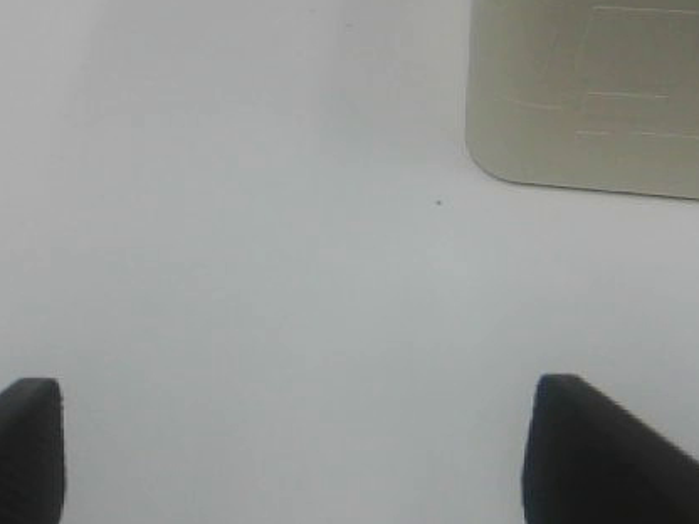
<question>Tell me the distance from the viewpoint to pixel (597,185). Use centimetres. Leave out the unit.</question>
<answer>46.1</answer>
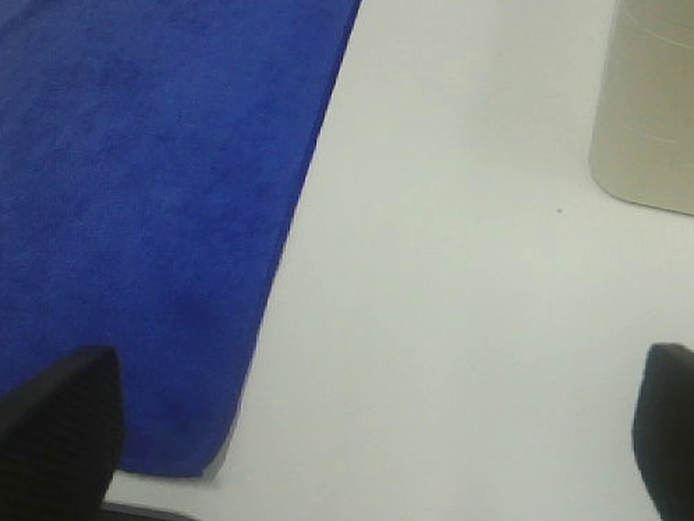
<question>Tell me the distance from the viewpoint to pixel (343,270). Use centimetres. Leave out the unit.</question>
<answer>42.7</answer>
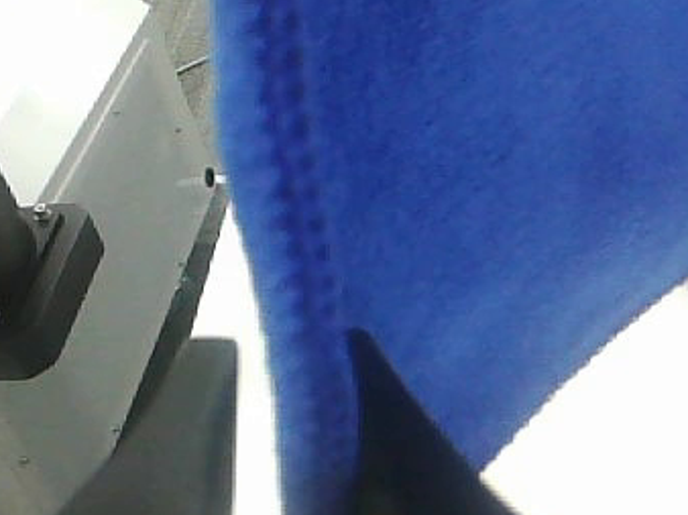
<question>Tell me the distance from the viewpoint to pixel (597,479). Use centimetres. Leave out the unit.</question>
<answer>40.9</answer>
